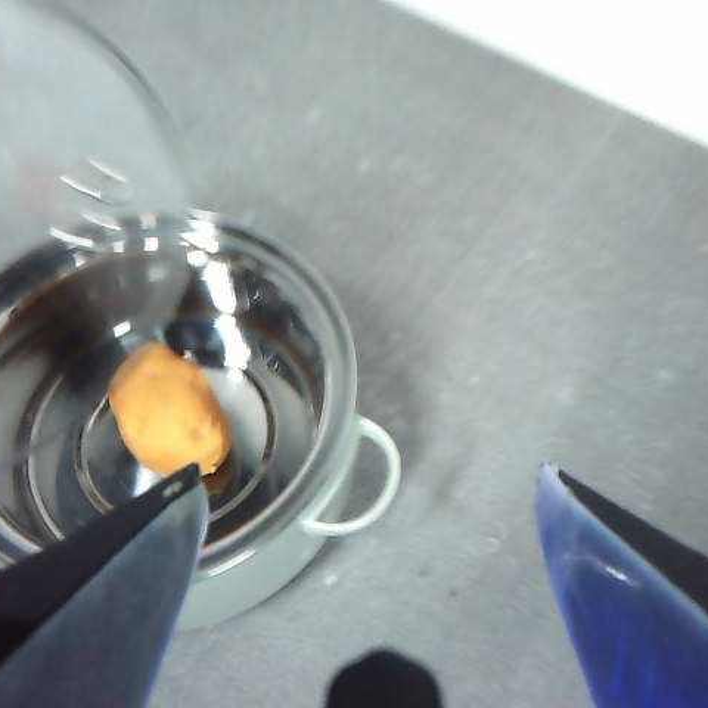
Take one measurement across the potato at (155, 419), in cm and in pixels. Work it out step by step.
Actual size ≈ 5.9 cm
Edges: (121, 436), (212, 392)
Apparent size = sqrt((212 - 121)^2 + (436 - 392)^2) = 101 px
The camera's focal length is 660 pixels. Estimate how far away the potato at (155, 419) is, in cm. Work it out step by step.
Depth = focal length * actual size / apparent size = 660 * 5.9 / 101 = 38.6 cm
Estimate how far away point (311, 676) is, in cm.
43.4
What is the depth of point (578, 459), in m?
0.514
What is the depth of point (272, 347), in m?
0.455
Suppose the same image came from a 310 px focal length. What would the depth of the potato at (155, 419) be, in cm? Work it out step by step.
Depth = focal length * actual size / apparent size = 310 * 5.9 / 101 = 18.1 cm
